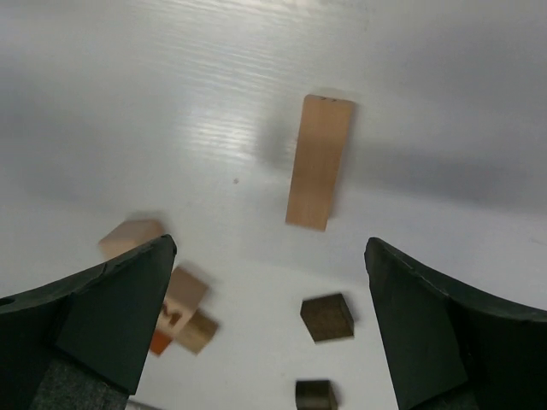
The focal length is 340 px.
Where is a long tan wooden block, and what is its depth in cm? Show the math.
Position in the image: (186, 290)
Edge pixels: (163, 331), (192, 276)
Apparent span = √((192 − 163)² + (331 − 276)²) = 62 px
Real span ≈ 4.5 cm
Depth = focal length × real span ÷ apparent span = 340 × 4.5 ÷ 62 = 24.7 cm
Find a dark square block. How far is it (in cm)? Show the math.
Position in the image: (327, 318)
Edge pixels: (305, 323), (350, 314)
Apparent span = √((350 − 305)² + (323 − 314)²) = 46 px
Real span ≈ 3.2 cm
Depth = focal length × real span ÷ apparent span = 340 × 3.2 ÷ 46 = 23.7 cm
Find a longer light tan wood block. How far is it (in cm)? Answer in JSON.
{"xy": [326, 120], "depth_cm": 17.3}
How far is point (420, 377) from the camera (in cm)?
9.1
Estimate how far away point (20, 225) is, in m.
0.270
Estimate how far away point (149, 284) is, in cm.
12.6
